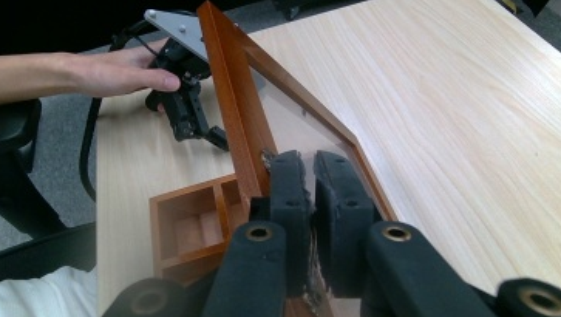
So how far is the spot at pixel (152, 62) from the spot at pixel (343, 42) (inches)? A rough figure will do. I'd say 11 in.
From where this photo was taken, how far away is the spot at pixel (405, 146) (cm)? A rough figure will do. Its depth is about 38 cm.
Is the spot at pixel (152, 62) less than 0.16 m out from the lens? no
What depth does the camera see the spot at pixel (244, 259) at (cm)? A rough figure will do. It's 6 cm away.
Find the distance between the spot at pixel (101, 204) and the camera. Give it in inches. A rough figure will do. About 15 in.
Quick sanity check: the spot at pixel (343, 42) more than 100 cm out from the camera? no
